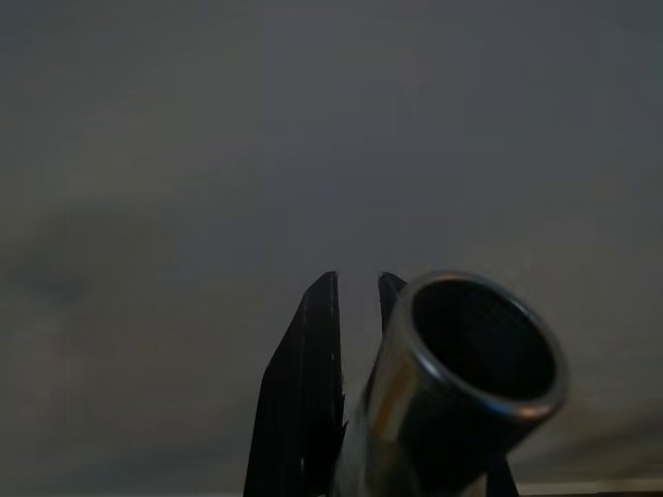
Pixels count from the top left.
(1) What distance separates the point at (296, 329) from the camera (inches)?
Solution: 3.1 inches
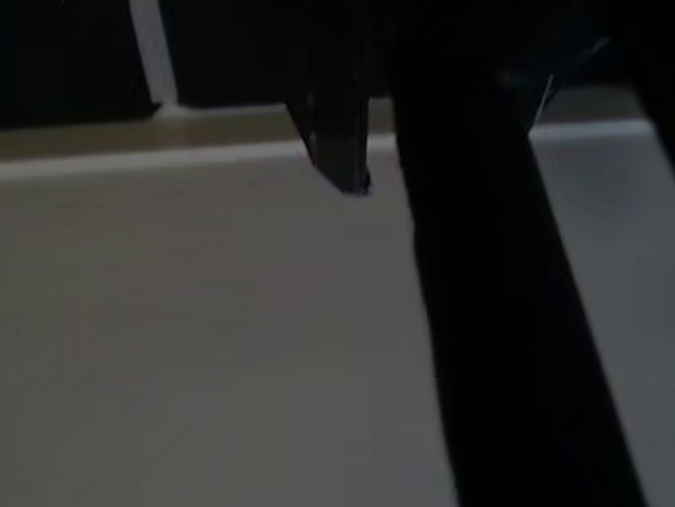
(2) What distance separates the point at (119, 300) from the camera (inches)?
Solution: 20.1 inches
